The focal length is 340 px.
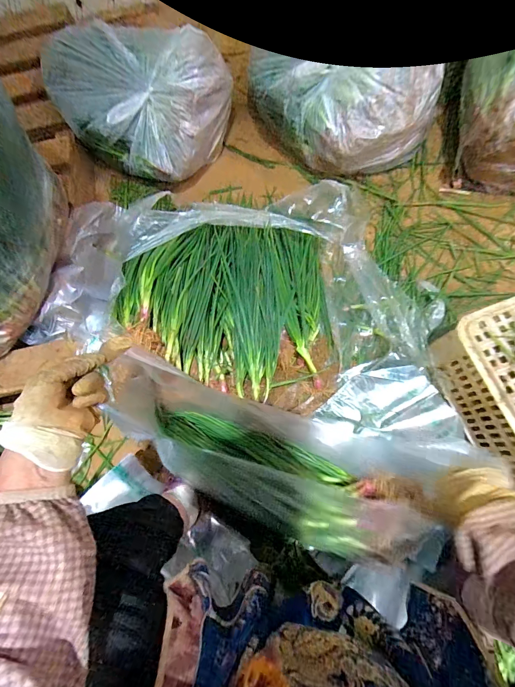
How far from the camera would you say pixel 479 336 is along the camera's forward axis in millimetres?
571

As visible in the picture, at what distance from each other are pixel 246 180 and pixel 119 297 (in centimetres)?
51.3

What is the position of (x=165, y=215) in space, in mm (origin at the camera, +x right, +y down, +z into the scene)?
(-193, -270, 711)

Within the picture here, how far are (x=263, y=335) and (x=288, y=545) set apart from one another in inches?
15.42

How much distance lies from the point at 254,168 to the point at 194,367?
1.947 feet

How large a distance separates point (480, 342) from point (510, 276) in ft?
1.05

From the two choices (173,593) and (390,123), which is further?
(390,123)

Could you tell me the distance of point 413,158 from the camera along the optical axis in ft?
2.91

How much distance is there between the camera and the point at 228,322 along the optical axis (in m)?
0.67

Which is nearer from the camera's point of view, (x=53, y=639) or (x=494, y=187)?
(x=53, y=639)

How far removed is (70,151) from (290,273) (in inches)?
24.68

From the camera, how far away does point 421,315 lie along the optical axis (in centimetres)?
72.7

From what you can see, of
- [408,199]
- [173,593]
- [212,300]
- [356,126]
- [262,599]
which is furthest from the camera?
[408,199]

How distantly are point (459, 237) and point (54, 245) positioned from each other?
92.2cm

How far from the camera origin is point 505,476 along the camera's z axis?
0.41m

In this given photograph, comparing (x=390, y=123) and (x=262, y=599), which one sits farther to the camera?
(x=390, y=123)

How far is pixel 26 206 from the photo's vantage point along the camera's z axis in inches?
23.19

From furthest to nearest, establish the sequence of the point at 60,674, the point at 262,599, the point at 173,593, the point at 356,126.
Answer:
1. the point at 356,126
2. the point at 262,599
3. the point at 173,593
4. the point at 60,674

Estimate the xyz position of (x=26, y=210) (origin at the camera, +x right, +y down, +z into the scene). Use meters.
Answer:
(-0.407, -0.235, 0.597)

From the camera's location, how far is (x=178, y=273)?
0.66 metres

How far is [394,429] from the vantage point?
0.64 m

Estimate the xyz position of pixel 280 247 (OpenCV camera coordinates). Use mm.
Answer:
(52, -217, 764)

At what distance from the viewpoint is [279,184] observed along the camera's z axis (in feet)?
2.98
